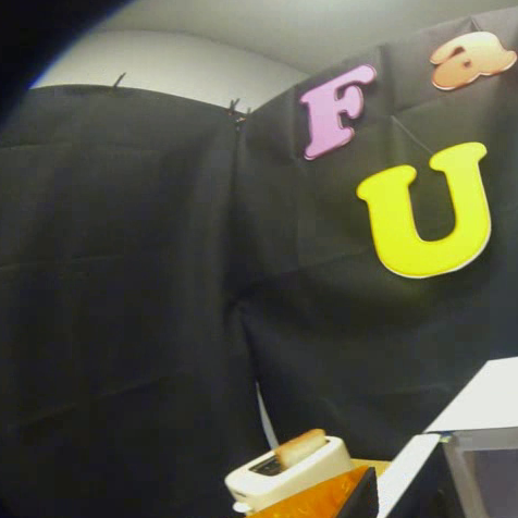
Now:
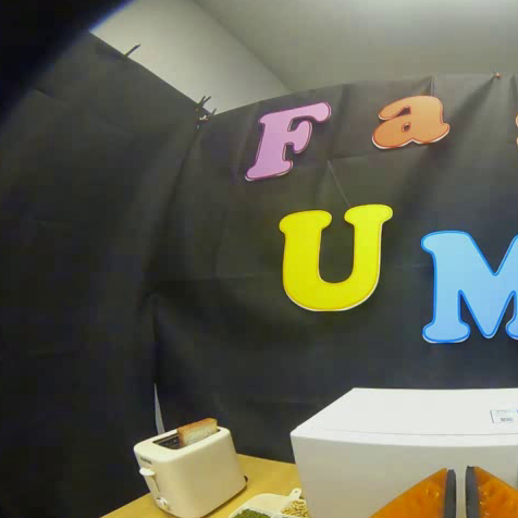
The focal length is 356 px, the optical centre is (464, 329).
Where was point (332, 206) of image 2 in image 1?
[412, 158]
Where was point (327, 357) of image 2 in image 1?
[446, 330]
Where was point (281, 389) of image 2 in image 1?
[400, 377]
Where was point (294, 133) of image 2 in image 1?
[343, 101]
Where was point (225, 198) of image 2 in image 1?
[289, 184]
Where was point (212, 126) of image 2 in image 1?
[253, 122]
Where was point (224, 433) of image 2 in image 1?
[336, 444]
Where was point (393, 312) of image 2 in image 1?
[513, 263]
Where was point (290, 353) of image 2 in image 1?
[406, 331]
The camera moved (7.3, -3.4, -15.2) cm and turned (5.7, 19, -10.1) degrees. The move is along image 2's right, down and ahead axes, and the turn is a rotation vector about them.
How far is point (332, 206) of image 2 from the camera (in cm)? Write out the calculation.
Same point in image 1: (412, 158)
Lens distortion: too large to triangulate
Depth ~ 84.6 cm
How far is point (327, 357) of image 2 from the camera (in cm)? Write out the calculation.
Same point in image 1: (446, 330)
Lens distortion: too large to triangulate
Depth ~ 81.8 cm
